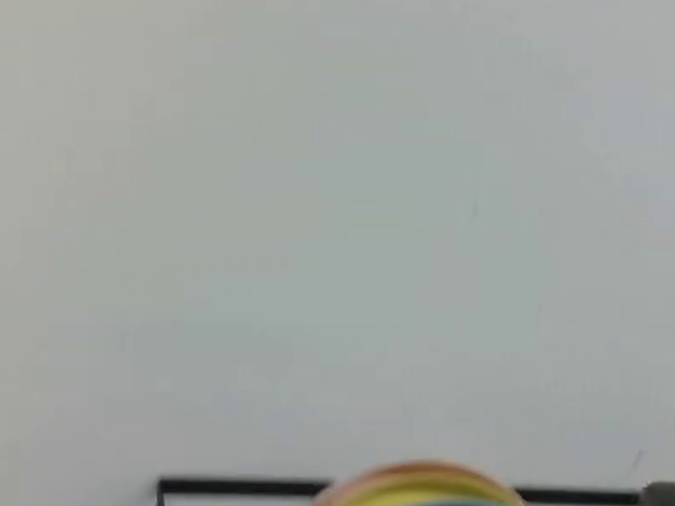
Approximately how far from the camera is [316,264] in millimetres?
687

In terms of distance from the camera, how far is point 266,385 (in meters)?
0.704

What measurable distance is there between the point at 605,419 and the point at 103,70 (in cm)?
44.2

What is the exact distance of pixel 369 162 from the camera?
26.50 inches

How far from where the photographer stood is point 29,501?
68.6cm

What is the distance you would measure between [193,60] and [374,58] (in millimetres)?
113

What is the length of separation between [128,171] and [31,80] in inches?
3.06

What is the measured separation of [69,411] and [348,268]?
0.685 feet

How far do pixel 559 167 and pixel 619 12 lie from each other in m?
0.104

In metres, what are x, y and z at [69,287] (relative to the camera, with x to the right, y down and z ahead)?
(-0.172, 0.022, 0.656)

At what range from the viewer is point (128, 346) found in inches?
26.54

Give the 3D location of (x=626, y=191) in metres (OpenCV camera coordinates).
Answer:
(0.197, -0.042, 0.714)

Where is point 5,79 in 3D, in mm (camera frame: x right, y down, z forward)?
(-196, -103, 613)

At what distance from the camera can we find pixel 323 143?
66.3 centimetres

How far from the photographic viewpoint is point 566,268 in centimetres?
72.2

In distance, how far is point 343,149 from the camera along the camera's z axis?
0.667 m

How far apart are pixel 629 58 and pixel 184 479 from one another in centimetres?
41.2

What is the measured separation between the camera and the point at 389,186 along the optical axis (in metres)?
0.680
